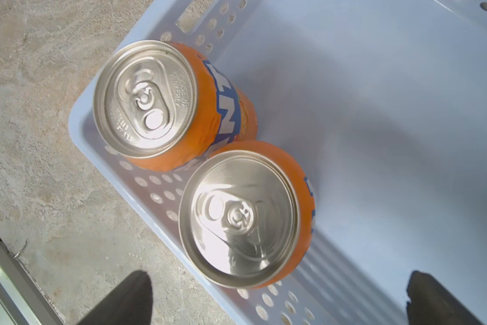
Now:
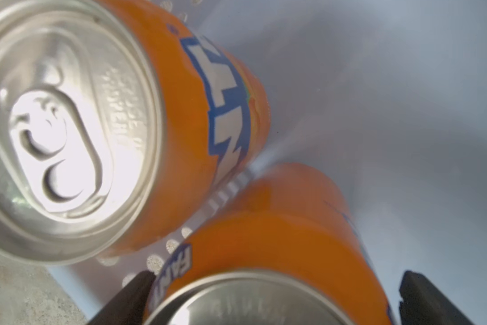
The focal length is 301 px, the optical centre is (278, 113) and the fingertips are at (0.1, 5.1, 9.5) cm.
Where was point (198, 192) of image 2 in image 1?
[212, 132]
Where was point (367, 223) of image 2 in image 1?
[324, 190]
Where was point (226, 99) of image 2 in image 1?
[225, 90]
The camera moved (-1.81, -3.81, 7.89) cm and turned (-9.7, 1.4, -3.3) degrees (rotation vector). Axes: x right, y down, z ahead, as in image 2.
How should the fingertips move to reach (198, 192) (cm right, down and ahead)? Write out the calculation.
In image 1: (212, 132)
Lens distortion: small
Without the rotation = (212, 132) rotated by (9.7, -1.4, 3.3) degrees = (204, 77)
Disparity in y = 77 − 192 = -115 px
Pixels from centre = 77 − 113 = -36 px
Depth = (focal length × move down − pixels from centre × move ahead) ÷ disparity = (301 × (-3.81) − (-36) × 7.89) ÷ (-115) = (-1146.81 − (-284.04)) ÷ (-115) = -862.77 ÷ (-115) = 7.5 cm
Right of the camera = (x − centre x) × depth ÷ focal length = (198 − 278) × 7.5 ÷ 301 = -2.0 cm
Down from the camera = (y − centre y) × depth ÷ focal length = (192 − 113) × 7.5 ÷ 301 = 2.0 cm
Offset = (right, down, depth) − fingertips = (-2.0, 2.0, 7.5) − (0.1, 5.1, 9.5) = (-2.1, -3.1, -2.0) cm
Between the fingers? no
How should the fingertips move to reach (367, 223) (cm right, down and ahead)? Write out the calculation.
In image 1: (324, 190)
Lens distortion: small
Without the rotation = (324, 190) rotated by (9.7, -1.4, 3.3) degrees = (312, 140)
Disparity in y = 140 − 223 = -83 px
Pixels from centre = 140 − 113 = 27 px
Depth = (focal length × move down − pixels from centre × move ahead) ÷ disparity = (301 × (-3.81) − 27 × 7.89) ÷ (-83) = (-1146.81 − 213.03) ÷ (-83) = -1359.84 ÷ (-83) = 16.4 cm
Right of the camera ≈ 4.9 cm
Down from the camera ≈ 5.6 cm
Offset = (right, down, depth) − fingertips = (4.9, 5.6, 16.4) − (0.1, 5.1, 9.5) = (4.8, 0.5, 6.9) cm
Between the fingers? no
